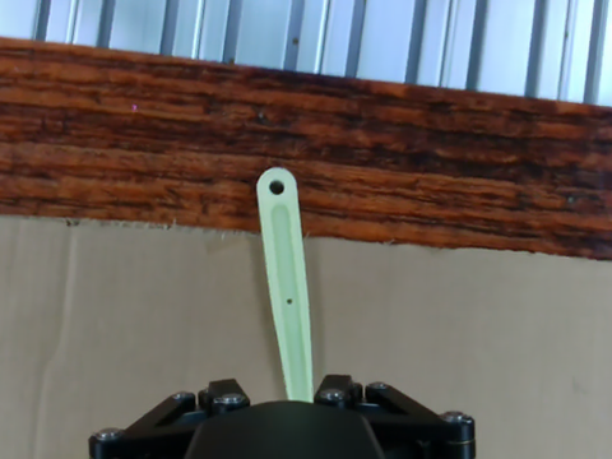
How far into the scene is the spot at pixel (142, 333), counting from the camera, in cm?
35.6 cm.
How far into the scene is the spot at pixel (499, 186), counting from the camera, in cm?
37.9 cm.
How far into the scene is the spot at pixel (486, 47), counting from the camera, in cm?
38.3 cm.
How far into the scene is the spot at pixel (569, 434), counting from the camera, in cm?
37.2 cm.
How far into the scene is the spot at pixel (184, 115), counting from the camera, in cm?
36.3 cm.
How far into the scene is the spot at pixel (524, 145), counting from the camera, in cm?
38.2 cm.
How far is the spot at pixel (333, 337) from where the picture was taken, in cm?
36.6 cm.
